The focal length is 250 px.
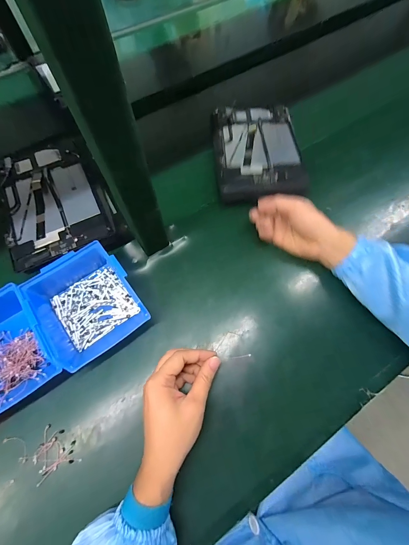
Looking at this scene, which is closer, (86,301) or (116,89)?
(116,89)

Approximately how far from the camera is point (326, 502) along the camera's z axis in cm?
34.7

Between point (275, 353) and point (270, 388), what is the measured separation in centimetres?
4.6

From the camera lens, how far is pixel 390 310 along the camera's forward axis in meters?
0.336

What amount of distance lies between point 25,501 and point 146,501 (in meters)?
0.173

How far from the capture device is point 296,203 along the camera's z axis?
0.380 m

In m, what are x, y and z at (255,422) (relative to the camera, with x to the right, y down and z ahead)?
(0.067, 0.199, 0.332)

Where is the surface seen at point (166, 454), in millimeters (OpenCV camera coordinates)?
(-39, 185, 255)

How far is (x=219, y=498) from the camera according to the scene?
30.3 centimetres

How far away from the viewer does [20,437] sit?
32.2cm

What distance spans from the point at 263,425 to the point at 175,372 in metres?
0.144

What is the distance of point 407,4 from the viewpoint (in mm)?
1223

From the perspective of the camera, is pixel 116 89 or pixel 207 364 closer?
pixel 116 89

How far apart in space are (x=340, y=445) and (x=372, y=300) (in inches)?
10.77

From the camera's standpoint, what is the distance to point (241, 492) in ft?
1.005

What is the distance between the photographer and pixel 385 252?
34.1cm

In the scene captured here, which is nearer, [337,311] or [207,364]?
[207,364]

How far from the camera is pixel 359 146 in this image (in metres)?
0.668

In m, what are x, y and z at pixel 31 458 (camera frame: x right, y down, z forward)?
(-0.215, 0.233, 0.313)

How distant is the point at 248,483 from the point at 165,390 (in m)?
0.165

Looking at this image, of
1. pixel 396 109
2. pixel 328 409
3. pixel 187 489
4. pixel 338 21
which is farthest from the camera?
pixel 338 21

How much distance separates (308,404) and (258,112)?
1.809 ft

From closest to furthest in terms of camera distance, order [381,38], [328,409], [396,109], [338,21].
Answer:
[328,409] < [396,109] < [338,21] < [381,38]
